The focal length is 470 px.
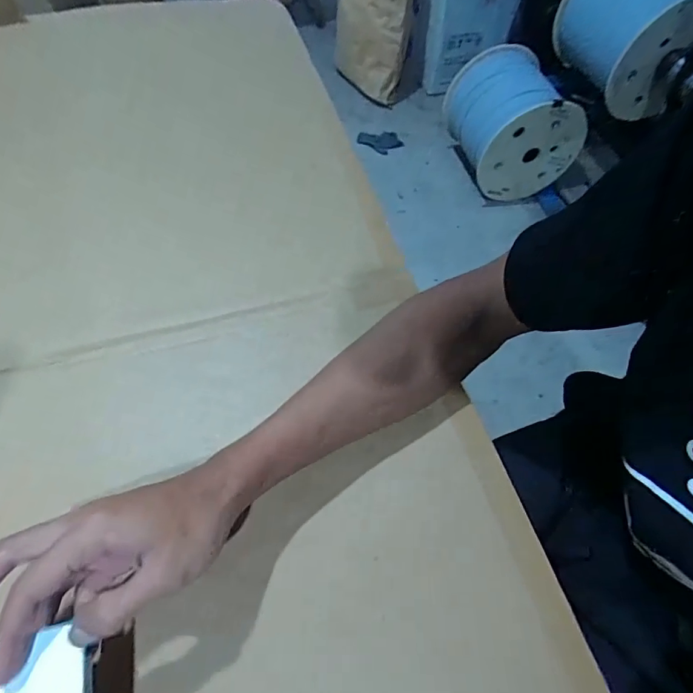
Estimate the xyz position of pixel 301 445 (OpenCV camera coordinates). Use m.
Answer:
(-0.032, 0.071, 0.338)

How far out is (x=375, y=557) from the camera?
359 mm

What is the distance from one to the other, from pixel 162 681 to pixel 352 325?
31.0cm

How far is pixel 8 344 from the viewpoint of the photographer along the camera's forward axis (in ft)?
1.424

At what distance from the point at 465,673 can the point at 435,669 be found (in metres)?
0.020

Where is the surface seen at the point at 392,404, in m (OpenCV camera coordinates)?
(0.036, 0.046, 0.370)

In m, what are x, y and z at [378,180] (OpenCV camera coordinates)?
(0.108, -0.555, 1.586)

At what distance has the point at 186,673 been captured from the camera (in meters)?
0.315

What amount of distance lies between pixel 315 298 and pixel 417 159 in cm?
136.9

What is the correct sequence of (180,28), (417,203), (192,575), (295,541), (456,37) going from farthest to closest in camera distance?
(456,37), (417,203), (180,28), (295,541), (192,575)

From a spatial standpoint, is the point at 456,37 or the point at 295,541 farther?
the point at 456,37

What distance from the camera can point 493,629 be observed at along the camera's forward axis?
33.6 cm

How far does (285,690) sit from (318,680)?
0.075ft

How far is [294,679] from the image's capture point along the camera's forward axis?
0.316 meters

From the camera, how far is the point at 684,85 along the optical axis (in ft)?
4.036

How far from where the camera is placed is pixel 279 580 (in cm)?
34.8

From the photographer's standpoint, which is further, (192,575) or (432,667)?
(432,667)

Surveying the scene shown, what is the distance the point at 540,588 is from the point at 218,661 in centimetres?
23.4

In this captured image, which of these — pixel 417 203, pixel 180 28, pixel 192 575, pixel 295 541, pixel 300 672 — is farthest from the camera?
pixel 417 203

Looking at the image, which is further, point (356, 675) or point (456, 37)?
point (456, 37)

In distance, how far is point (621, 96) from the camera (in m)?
1.381

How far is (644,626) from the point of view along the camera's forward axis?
1.188ft

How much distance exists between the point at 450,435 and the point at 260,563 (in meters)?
0.180
